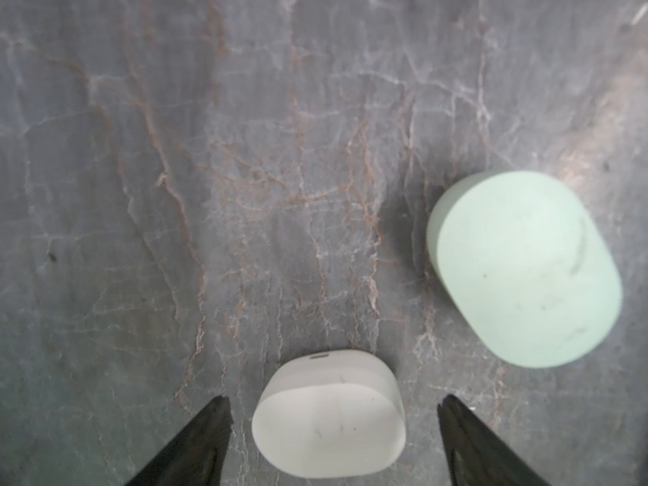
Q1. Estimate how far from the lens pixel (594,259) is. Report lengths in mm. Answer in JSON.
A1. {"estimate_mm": 71}

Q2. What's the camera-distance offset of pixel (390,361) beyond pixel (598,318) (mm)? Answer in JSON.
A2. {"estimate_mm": 42}

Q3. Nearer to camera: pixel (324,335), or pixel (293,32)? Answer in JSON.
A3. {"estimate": "pixel (293,32)"}

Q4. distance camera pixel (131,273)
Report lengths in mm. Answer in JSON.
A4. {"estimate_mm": 127}

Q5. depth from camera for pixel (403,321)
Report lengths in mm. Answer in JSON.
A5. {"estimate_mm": 111}

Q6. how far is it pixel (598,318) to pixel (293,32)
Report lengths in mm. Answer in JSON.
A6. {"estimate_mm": 124}

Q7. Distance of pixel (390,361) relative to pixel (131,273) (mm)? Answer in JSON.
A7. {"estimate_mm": 122}

